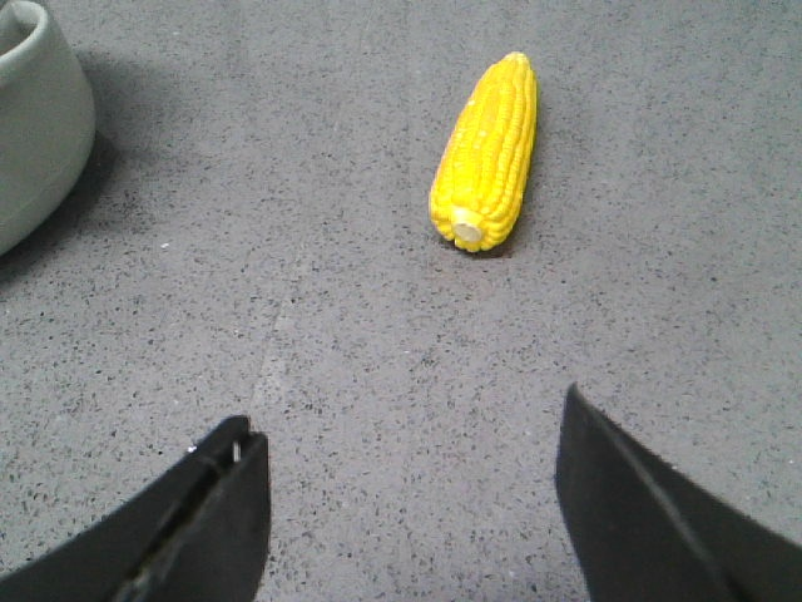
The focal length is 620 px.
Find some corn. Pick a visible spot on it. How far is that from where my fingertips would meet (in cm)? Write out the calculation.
Where the fingertips would meet: pixel (412, 455), depth ~ 11.7 cm
Corn: pixel (480, 181), depth ~ 33.7 cm
Forward = object depth - fingertip depth = 33.7 - 11.7 = 22.0 cm
Right of the fingertips ~ 4.3 cm
Down from the fingertips ~ -8.9 cm
Distance = sqrt(forward**2 + right**2 + down**2) = sqrt(22.0**2 + 4.3**2 + (-8.9)**2) = 24.1 cm
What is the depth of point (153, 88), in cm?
47.1
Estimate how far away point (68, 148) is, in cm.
35.6
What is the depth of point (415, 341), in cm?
32.6
